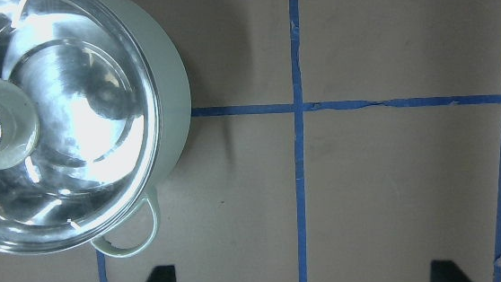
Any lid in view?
Yes.
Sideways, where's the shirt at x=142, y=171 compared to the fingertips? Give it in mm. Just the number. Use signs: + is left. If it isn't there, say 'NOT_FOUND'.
NOT_FOUND
